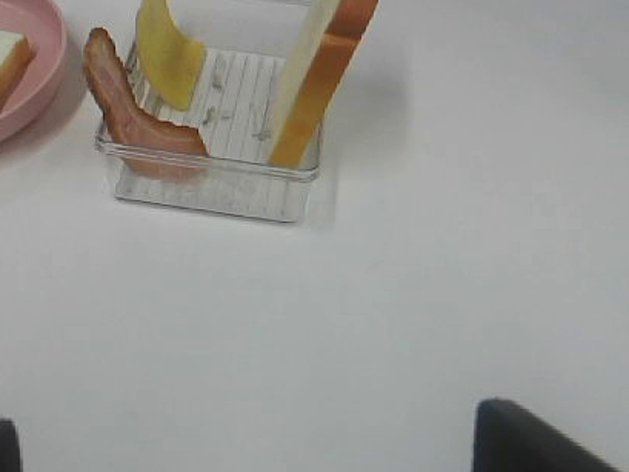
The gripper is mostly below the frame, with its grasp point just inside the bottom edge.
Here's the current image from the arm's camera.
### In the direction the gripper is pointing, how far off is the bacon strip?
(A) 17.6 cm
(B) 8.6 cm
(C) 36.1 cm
C

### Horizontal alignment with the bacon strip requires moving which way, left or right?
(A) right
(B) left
B

